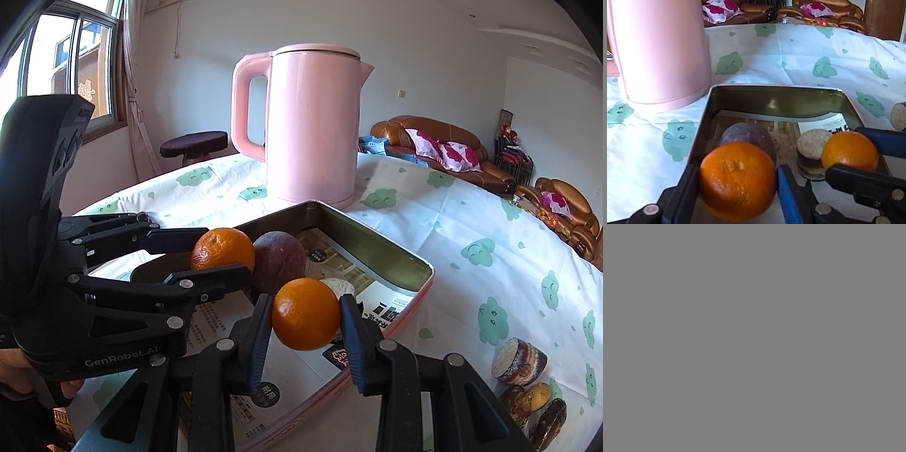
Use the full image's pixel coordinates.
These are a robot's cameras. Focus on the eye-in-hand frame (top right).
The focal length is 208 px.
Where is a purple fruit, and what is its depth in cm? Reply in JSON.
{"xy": [748, 135], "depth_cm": 15.1}
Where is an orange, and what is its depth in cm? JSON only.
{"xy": [737, 181], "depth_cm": 10.3}
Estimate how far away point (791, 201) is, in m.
0.085
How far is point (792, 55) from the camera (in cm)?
36.9
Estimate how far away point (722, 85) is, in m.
0.222
